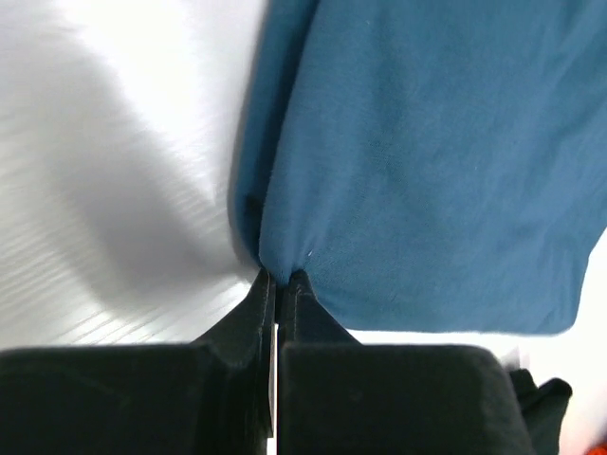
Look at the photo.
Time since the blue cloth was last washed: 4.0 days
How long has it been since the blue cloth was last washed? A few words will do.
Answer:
4.0 days
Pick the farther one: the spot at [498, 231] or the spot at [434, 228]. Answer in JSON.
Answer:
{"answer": "spot at [498, 231]"}
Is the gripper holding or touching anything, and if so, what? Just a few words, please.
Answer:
A blue piece of cloth
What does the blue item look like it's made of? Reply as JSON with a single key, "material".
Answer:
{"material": "fabric"}
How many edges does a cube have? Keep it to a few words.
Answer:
12 edges
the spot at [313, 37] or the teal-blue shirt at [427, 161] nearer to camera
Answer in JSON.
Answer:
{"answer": "spot at [313, 37]"}
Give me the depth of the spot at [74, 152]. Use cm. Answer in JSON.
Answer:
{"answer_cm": 11.1}
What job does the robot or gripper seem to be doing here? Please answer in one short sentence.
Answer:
It seems to be handling a piece of cloth, perhaps to fold or move it.
